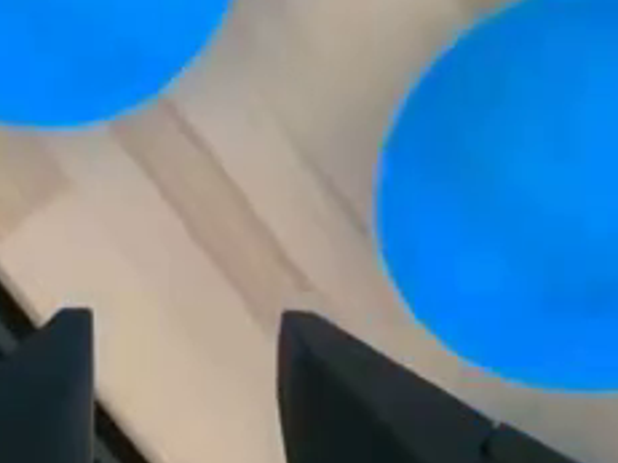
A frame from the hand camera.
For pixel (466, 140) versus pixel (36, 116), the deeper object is pixel (466, 140).
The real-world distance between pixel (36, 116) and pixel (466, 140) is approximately 0.141 metres.
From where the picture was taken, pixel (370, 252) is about 0.317 metres away.
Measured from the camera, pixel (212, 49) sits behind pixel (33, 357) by 0.210 metres.
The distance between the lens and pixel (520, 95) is 0.298 metres.
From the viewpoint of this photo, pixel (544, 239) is 0.314 metres away.
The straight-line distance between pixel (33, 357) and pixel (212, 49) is 0.223 metres.
